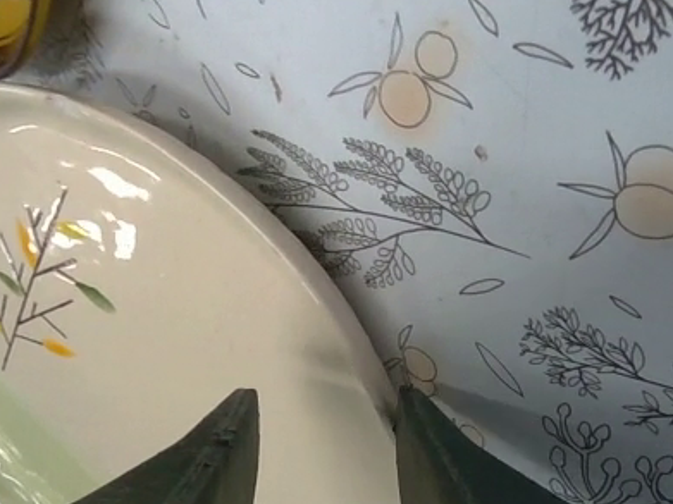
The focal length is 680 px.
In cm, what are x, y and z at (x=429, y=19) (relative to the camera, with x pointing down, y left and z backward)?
(-3.9, -1.6, -11.7)

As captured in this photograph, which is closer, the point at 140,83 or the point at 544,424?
the point at 544,424

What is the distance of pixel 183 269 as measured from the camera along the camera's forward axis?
17.0cm

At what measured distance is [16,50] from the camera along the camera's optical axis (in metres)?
0.19

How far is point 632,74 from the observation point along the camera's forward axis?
98 mm

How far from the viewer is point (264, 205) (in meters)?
0.17

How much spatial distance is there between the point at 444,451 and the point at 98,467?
6.95 inches

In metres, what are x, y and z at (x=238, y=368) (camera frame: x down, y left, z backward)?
(0.031, 0.026, -0.175)

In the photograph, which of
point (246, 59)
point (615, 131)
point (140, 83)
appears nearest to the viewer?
point (615, 131)

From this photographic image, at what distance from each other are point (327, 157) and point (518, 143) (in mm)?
45

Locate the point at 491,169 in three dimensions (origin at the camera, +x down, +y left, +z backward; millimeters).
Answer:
(-14, -27, -120)

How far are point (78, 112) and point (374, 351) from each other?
89 millimetres

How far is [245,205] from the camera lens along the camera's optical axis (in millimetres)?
149

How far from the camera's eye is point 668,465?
4.67 inches

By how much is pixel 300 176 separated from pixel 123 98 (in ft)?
0.22

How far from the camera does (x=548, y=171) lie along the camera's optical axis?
113 mm

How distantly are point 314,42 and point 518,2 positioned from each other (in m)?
0.04

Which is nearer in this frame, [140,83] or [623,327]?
[623,327]

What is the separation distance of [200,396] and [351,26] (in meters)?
0.11

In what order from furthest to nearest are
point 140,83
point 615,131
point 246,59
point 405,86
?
point 140,83 > point 246,59 > point 405,86 > point 615,131

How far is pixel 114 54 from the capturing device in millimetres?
186

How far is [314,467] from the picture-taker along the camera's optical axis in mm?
176
